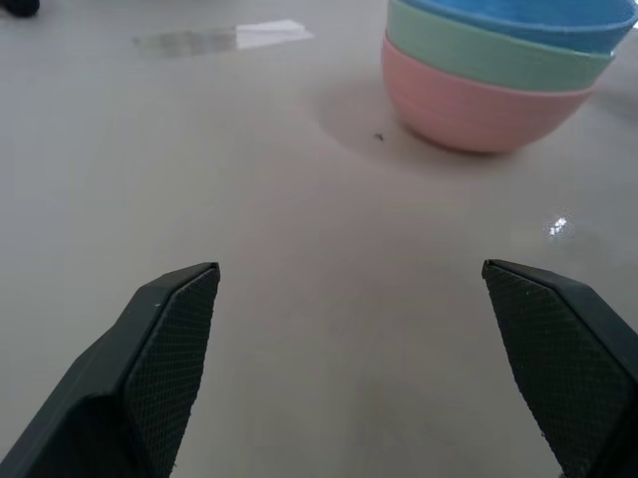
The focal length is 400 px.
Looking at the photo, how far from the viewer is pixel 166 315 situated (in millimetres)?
70

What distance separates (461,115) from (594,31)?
71 millimetres

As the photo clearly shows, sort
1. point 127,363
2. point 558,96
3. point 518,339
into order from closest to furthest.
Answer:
point 127,363
point 518,339
point 558,96

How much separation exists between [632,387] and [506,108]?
0.644ft

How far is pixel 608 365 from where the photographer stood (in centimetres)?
6.1

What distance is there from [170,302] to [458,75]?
20.1 cm

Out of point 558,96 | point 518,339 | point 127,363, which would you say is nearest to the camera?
point 127,363

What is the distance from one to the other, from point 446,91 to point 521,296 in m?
0.170

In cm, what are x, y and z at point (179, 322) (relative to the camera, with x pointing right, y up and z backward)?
(-2.7, -1.5, -7.5)

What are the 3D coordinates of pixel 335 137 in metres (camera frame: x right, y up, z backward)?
(0.012, 0.075, -0.280)

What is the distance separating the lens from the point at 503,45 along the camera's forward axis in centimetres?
19.3

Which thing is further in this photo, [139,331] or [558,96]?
[558,96]

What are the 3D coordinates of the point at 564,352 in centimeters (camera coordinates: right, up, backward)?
(4.4, -2.0, -7.0)

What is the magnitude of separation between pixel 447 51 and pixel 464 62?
11mm

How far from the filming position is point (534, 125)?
9.04 inches

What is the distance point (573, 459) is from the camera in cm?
6.8

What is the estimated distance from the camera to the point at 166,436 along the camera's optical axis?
2.69 inches

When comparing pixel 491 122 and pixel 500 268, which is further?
pixel 491 122

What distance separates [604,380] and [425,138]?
0.250m

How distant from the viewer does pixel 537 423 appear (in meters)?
0.079

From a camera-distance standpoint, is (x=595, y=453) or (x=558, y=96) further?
(x=558, y=96)

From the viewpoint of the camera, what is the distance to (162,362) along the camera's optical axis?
2.65 inches

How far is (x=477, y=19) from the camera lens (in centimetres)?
19.0
